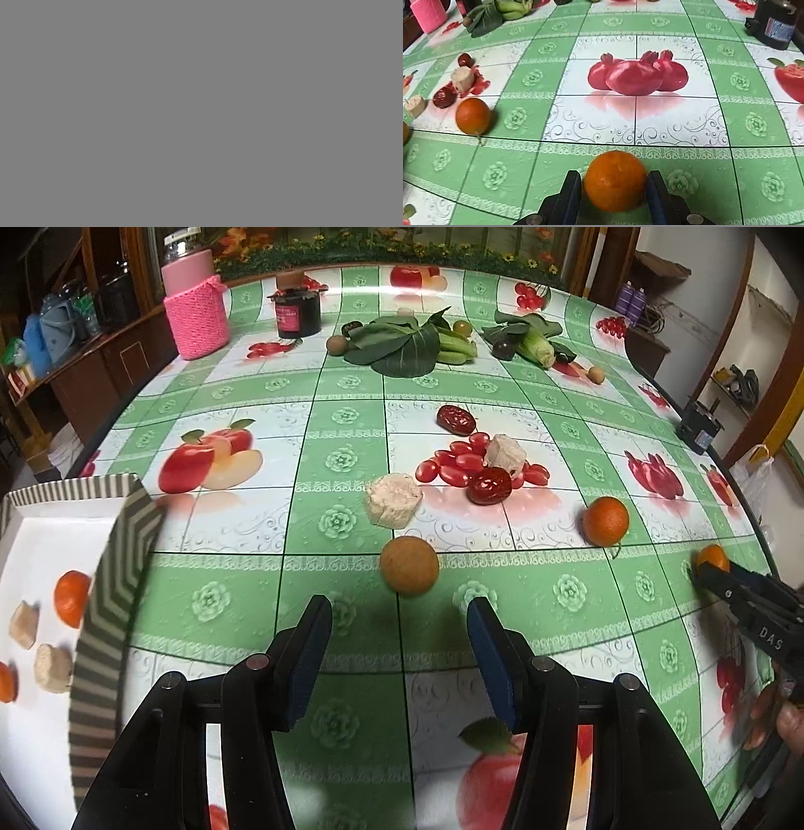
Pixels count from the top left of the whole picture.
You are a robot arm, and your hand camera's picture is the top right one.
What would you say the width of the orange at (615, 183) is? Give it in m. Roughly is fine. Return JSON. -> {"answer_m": 0.03}
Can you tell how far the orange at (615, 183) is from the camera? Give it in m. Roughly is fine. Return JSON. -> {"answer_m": 0.10}
